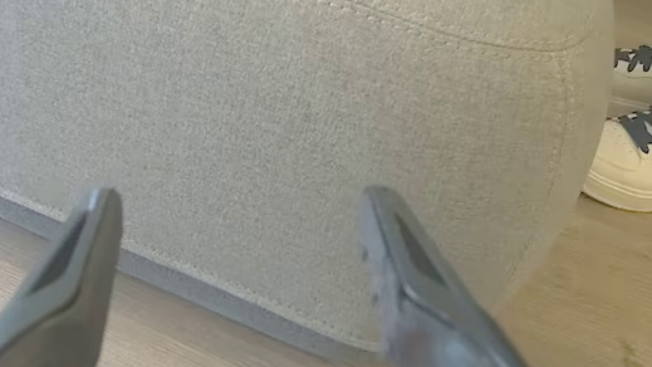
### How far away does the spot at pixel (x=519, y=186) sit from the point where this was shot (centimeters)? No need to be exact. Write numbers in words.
Thirty-four centimetres

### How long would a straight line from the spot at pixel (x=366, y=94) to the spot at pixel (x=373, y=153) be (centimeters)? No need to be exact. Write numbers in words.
Three centimetres

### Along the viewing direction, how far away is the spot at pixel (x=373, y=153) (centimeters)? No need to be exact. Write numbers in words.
Thirty-three centimetres

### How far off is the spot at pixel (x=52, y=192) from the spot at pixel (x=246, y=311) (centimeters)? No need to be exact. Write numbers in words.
Seventeen centimetres

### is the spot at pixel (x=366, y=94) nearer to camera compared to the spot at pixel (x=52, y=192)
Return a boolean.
True

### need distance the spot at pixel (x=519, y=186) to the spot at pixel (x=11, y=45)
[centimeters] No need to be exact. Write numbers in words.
Thirty centimetres

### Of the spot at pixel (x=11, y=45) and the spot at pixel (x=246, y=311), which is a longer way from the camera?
The spot at pixel (x=246, y=311)

